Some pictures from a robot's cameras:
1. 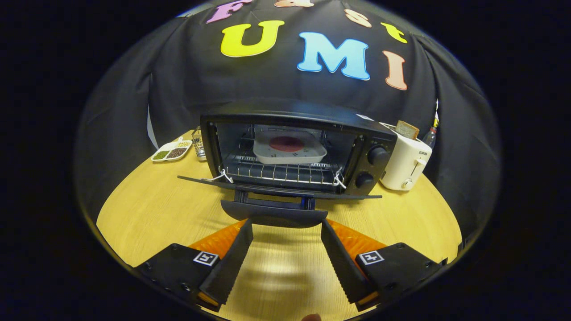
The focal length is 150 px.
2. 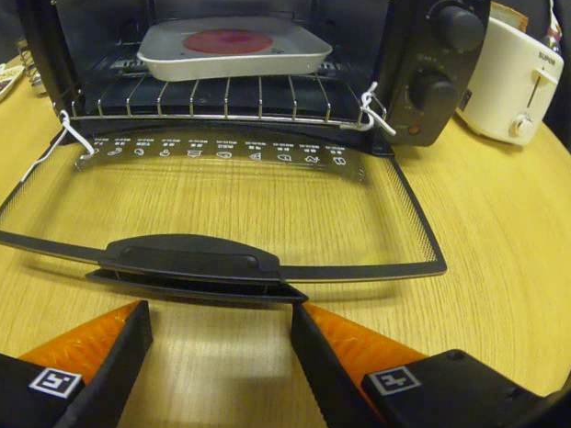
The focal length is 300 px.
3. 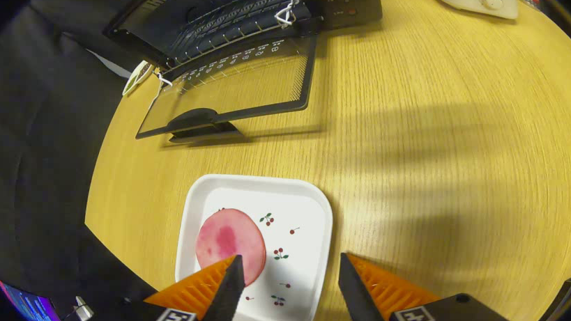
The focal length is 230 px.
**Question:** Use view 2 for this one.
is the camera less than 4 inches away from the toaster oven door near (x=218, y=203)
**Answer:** no

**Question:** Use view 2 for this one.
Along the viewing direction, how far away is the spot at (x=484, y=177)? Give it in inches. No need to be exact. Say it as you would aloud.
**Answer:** ten inches

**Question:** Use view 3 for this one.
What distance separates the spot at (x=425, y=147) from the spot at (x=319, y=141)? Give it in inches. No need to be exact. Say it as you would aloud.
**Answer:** three inches

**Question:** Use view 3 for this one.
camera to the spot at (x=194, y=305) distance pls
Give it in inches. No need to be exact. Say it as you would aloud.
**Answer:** three inches

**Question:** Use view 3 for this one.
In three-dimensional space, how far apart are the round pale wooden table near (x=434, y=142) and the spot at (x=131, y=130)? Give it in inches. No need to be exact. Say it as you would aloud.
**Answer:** twenty inches

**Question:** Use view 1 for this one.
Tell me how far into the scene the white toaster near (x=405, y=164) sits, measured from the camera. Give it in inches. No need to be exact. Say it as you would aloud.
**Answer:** ten inches

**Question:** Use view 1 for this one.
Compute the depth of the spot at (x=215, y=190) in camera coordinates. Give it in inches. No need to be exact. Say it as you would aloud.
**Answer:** eleven inches

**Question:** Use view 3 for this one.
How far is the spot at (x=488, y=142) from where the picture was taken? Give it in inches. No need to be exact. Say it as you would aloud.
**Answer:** five inches

